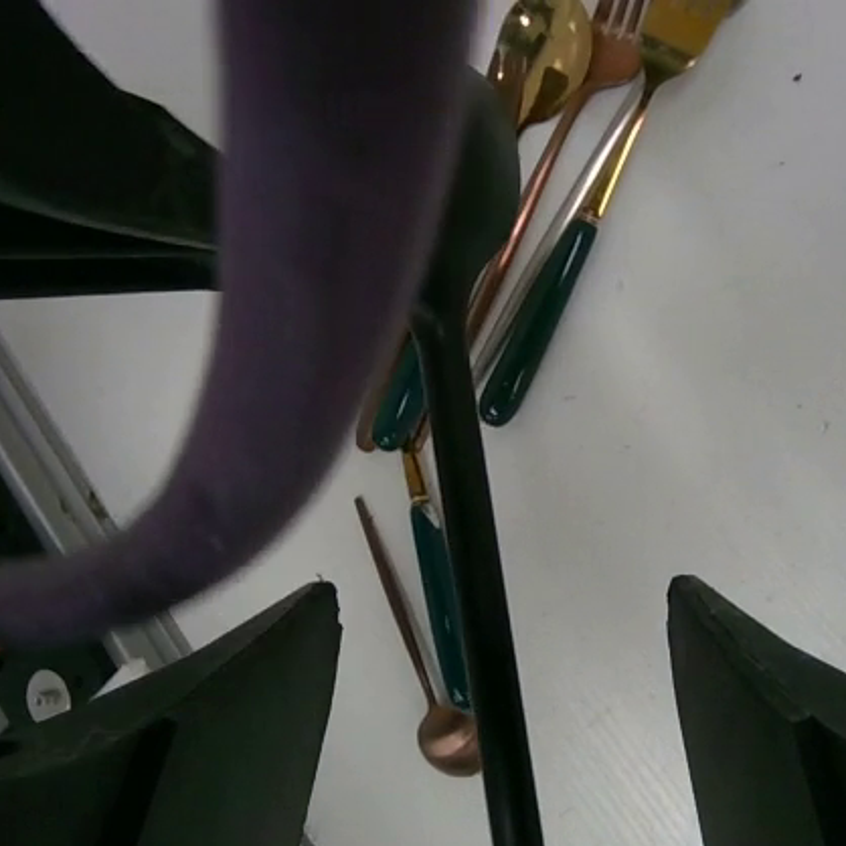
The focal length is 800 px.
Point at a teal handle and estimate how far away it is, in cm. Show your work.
Location: (537, 318)
Endpoints: (490, 424), (581, 219)
Span in the image = √((581 − 490)² + (424 − 219)²) = 224 px
True span ≈ 8.3 cm
Depth = focal length × true span / span in the image = 800 × 8.3 / 224 = 29.6 cm
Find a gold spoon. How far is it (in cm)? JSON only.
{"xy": [448, 729], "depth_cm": 31.9}
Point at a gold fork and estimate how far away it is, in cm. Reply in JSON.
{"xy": [677, 31], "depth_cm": 27.1}
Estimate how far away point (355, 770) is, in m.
0.341
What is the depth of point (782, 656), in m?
0.100
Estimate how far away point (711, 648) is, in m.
0.110
